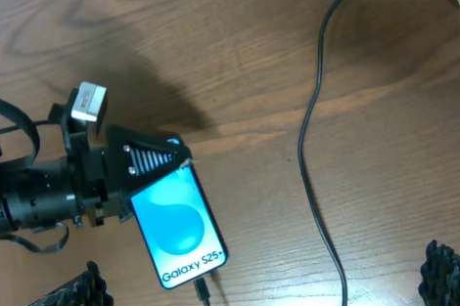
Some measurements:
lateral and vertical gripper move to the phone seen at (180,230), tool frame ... Left 9 centimetres, down 14 centimetres.
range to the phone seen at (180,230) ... 37 centimetres.
